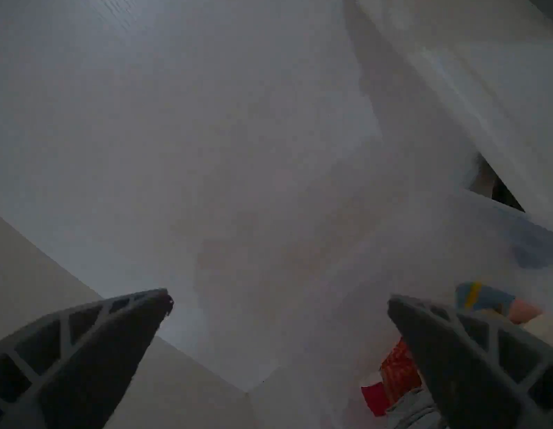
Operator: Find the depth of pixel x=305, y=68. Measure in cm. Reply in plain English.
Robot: 46.4 centimeters.
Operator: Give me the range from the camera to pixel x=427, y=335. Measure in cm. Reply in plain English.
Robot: That's 8.9 centimeters.
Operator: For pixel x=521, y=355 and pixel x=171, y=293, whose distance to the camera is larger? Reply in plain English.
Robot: Probably pixel x=171, y=293.
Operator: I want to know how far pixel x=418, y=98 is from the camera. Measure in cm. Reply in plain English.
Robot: Depth: 53.7 centimeters.
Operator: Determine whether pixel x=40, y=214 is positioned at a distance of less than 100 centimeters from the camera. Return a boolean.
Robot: True
